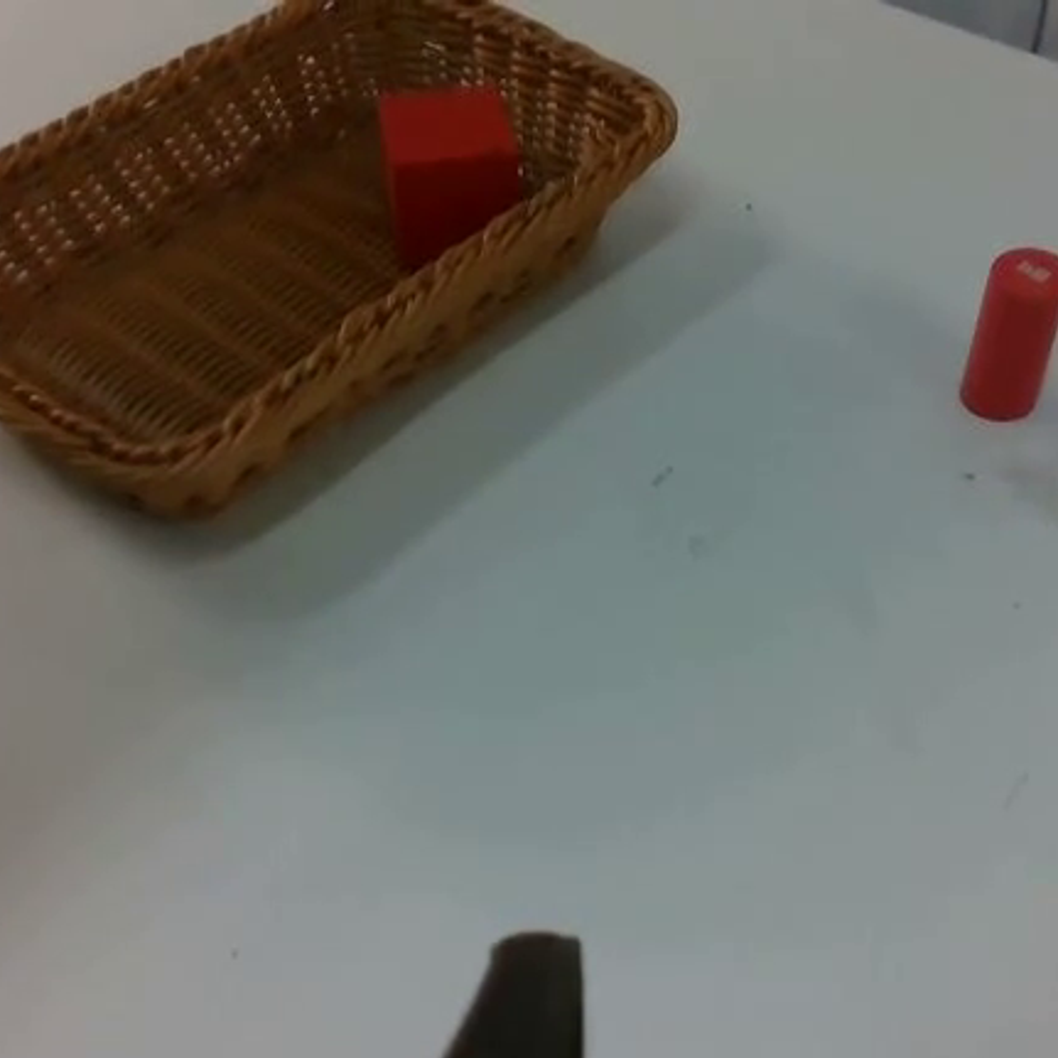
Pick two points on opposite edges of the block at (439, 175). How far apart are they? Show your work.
Physical span ≈ 5.0 cm
Edges: (389, 182), (518, 166)
Apparent span = √((518 - 389)² + (182 - 166)²) = 130 px
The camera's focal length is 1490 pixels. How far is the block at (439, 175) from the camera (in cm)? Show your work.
Depth = focal length · physical span / apparent span = 1490 · 5.0 / 130 = 57.3 cm
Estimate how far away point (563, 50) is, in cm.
62.8
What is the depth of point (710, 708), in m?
0.483
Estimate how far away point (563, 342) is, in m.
0.607
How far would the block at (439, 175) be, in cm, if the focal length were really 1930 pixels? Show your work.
Depth = focal length · physical span / apparent span = 1930 · 5.0 / 130 = 74.2 cm
